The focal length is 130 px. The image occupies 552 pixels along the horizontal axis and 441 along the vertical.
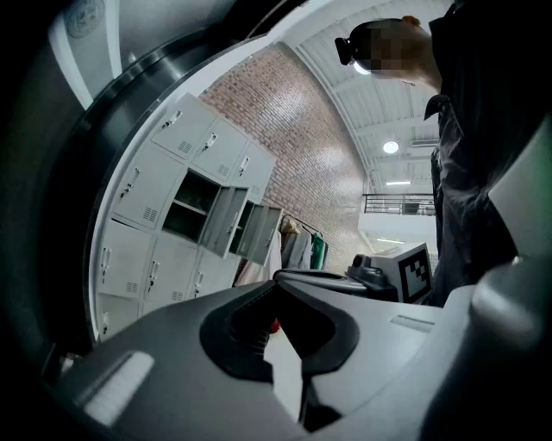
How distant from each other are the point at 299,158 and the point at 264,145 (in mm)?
725

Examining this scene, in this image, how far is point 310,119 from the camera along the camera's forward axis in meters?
2.19

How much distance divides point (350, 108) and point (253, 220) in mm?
4976

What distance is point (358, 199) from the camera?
14.745 feet

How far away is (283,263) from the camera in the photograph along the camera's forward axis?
1584mm

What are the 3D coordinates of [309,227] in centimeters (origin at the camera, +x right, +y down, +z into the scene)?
(60.7, 15.9, 232.8)

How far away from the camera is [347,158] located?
3540 millimetres

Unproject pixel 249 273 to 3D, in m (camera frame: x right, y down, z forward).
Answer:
(-0.265, 0.552, 1.246)

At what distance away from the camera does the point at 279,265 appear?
1.40 m

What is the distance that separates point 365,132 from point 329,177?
3098mm

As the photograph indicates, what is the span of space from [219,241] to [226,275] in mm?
364

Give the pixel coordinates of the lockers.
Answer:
[168,214]

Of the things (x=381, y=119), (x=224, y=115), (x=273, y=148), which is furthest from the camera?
(x=381, y=119)

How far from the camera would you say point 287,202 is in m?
1.92

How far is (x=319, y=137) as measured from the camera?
2.42 meters

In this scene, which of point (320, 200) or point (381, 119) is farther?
point (381, 119)

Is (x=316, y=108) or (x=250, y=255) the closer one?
(x=250, y=255)

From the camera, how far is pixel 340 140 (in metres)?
3.19
